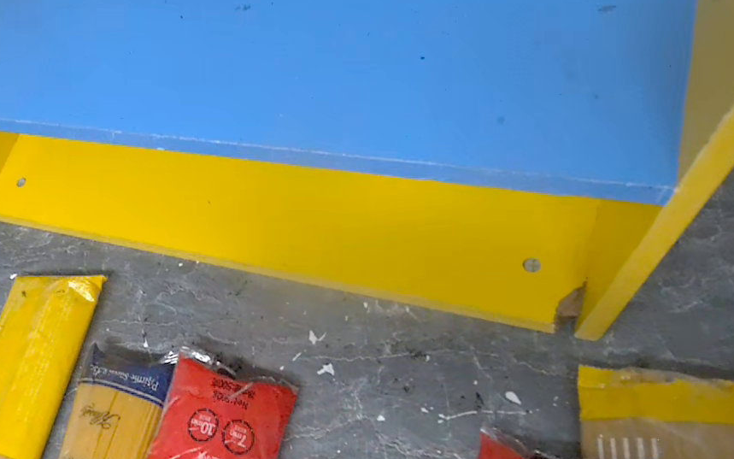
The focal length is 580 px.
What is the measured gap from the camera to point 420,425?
38.1 centimetres

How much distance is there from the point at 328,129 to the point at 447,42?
0.073 metres

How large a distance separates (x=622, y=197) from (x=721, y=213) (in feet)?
0.597

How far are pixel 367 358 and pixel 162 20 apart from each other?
9.80 inches

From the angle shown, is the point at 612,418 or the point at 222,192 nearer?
the point at 612,418

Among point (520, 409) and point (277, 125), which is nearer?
point (277, 125)

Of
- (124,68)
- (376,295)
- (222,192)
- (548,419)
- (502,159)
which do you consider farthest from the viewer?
(222,192)

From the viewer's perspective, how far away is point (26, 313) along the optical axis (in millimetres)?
394

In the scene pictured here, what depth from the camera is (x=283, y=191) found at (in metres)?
0.462

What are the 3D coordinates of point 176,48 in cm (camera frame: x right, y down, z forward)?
(-11.8, -10.6, 35.7)

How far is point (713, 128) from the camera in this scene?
0.866 feet

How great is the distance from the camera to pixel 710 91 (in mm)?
283

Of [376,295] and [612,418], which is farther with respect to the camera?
[376,295]

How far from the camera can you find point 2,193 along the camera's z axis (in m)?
0.478

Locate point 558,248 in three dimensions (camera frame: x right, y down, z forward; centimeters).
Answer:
(11.2, 1.5, 42.8)

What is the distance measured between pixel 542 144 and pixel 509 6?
8.2 cm

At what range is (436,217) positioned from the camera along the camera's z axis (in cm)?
44.4

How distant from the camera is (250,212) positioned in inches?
17.86

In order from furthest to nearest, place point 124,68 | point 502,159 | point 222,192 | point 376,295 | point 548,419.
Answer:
point 222,192, point 376,295, point 548,419, point 124,68, point 502,159

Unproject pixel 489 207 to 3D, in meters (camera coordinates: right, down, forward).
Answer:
(0.074, -0.011, 0.446)

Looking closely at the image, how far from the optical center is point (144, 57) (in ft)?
1.170

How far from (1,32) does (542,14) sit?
1.128ft

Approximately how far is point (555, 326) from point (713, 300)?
84 mm
